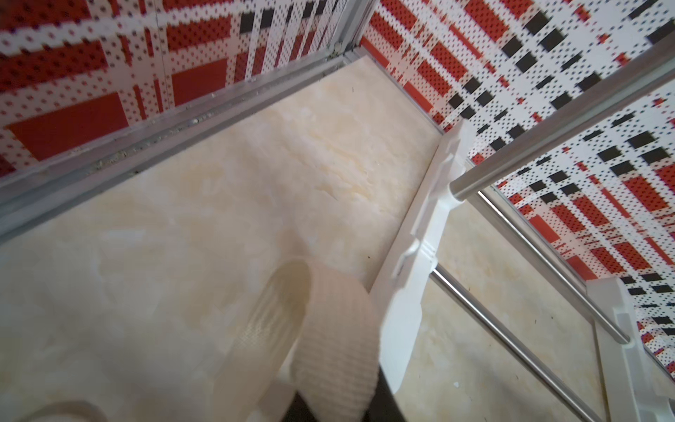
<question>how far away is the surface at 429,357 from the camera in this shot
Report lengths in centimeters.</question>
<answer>About 23.1 centimeters</answer>
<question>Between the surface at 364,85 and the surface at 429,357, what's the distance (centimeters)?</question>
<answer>About 34.9 centimeters</answer>
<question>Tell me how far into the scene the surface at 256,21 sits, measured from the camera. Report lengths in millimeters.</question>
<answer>About 270 millimeters</answer>
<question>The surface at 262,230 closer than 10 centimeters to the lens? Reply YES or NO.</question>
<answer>NO</answer>
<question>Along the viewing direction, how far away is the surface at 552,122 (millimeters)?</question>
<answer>About 182 millimeters</answer>
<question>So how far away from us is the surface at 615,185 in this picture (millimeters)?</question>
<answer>About 390 millimeters</answer>
